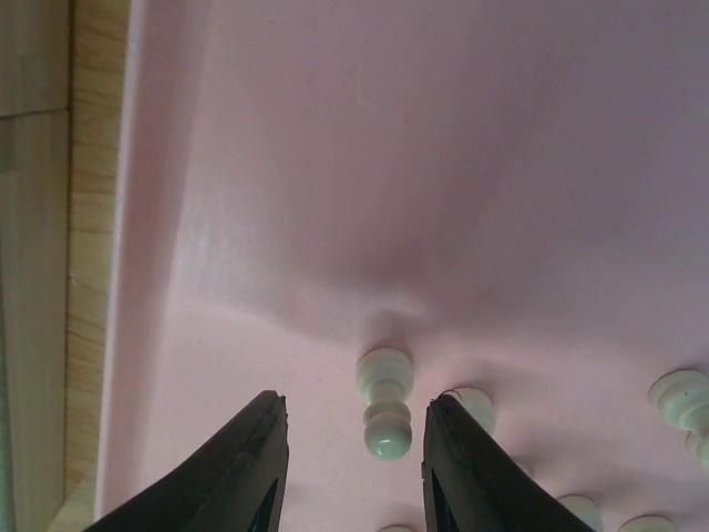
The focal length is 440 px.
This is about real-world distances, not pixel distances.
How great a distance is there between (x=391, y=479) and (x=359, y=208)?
0.09 metres

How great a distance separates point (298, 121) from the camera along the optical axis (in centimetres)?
9.0

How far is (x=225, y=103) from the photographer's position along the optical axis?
0.09 m

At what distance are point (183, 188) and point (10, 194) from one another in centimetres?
3.2

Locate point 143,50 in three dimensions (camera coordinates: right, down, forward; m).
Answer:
(-0.039, -0.040, 0.079)

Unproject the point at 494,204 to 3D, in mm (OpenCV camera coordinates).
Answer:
(31, -14, 98)

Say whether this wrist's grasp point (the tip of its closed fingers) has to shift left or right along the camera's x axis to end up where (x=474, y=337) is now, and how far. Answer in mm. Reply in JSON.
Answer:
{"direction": "right", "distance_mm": 30}

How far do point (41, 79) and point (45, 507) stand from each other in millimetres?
130

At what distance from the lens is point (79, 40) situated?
0.09 metres

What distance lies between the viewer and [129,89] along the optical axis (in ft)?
0.27

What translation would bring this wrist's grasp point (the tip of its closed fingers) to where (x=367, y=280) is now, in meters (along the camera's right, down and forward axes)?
(0.002, -0.030, 0.011)

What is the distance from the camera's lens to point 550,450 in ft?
0.42

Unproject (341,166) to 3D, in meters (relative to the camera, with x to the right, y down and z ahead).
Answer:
(-0.003, -0.021, 0.095)

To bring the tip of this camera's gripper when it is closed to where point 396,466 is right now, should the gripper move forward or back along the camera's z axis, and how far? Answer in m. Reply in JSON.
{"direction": "forward", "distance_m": 0.039}

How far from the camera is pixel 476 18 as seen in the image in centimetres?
8.2

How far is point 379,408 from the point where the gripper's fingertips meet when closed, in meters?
0.007

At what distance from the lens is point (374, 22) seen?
8.2 centimetres

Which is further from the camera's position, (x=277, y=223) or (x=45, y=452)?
(x=45, y=452)

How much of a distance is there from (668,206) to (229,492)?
106 mm

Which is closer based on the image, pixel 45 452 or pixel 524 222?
pixel 524 222

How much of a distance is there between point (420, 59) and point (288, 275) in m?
0.06

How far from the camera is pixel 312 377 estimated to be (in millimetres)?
120

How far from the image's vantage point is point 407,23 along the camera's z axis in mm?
82

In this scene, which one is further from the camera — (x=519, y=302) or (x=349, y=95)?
(x=519, y=302)

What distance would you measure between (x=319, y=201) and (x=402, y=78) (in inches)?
1.22
